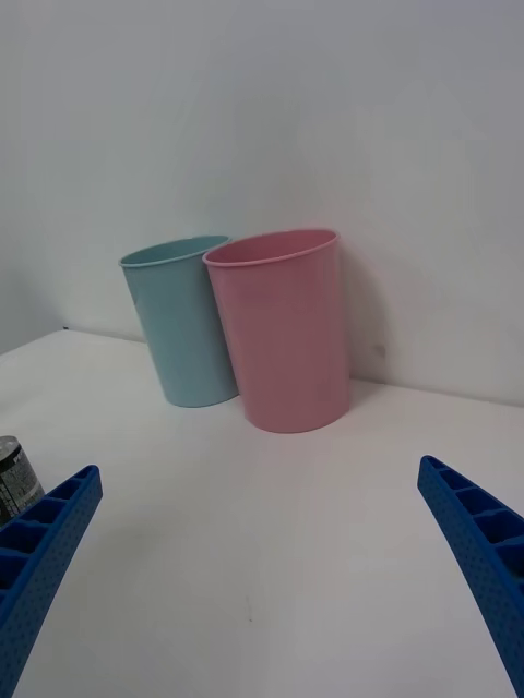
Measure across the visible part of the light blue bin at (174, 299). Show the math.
Actual span ≈ 26.1 cm
Edges: (173, 241), (183, 405)
Apparent span = sqrt((183 - 173)^2 + (405 - 241)^2) = 164 px
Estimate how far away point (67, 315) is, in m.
1.122
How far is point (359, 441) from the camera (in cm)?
50.6
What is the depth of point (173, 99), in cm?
62.5
